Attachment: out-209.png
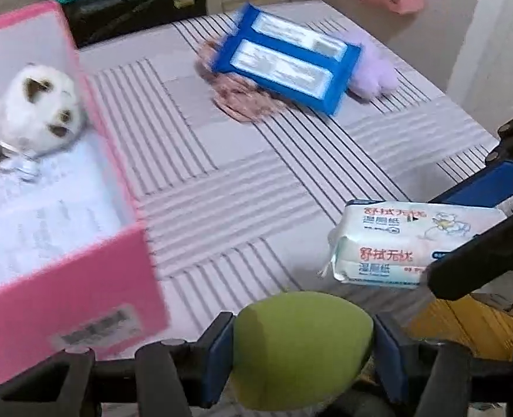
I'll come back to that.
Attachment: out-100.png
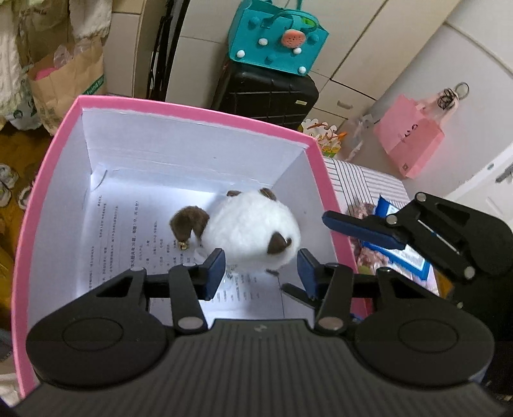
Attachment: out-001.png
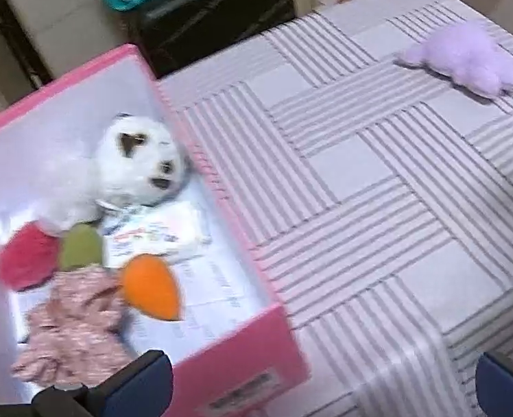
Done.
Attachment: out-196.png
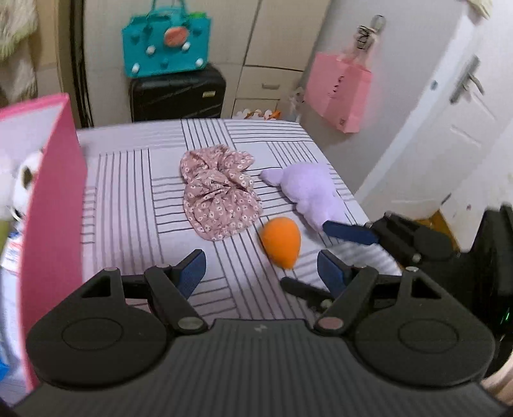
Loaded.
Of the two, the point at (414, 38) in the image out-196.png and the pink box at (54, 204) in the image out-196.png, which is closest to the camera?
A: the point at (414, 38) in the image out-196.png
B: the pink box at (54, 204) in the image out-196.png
B: the pink box at (54, 204) in the image out-196.png
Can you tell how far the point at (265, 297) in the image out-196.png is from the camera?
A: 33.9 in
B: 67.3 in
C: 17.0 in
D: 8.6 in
D: 8.6 in
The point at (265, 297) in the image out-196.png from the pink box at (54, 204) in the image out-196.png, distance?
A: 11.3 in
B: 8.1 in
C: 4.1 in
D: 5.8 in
B: 8.1 in
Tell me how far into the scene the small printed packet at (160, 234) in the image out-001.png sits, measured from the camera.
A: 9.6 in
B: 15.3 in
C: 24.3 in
B: 15.3 in
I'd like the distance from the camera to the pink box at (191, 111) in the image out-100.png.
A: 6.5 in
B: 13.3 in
A: 6.5 in
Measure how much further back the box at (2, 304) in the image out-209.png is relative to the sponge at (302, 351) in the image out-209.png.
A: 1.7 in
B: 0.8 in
A: 1.7 in
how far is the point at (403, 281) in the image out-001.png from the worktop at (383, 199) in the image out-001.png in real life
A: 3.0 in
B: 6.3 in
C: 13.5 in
A: 3.0 in
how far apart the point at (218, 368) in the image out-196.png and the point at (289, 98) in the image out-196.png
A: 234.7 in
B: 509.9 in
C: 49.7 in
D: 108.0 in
C: 49.7 in
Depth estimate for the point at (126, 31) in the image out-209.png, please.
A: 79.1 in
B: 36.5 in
B: 36.5 in
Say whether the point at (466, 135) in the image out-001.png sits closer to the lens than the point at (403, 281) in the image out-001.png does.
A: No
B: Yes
A: No
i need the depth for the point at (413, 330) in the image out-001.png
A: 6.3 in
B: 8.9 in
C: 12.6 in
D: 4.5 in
C: 12.6 in
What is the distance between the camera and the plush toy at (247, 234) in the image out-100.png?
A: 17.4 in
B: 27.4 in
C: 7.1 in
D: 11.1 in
C: 7.1 in
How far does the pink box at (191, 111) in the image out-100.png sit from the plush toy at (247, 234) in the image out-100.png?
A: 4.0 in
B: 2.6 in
A: 4.0 in
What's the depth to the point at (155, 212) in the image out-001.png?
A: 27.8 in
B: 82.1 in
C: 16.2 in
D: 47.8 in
C: 16.2 in
